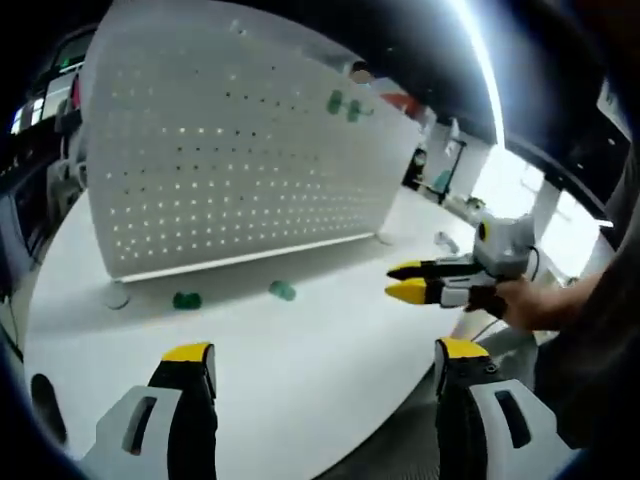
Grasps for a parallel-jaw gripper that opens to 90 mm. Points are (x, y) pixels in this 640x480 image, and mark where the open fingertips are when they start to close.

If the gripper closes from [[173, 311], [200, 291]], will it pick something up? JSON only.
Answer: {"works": false, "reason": "slips"}

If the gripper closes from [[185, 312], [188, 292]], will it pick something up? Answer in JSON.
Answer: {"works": true}

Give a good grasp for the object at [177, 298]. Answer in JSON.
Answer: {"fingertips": [[170, 298], [204, 304]]}

